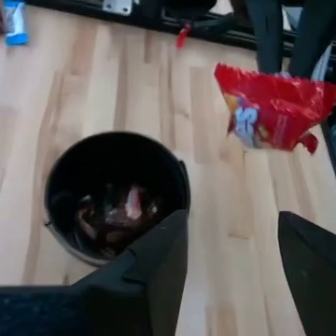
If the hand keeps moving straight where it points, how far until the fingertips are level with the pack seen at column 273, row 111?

Approx. 4.7 cm.

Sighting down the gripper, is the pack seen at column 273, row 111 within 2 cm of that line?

No.

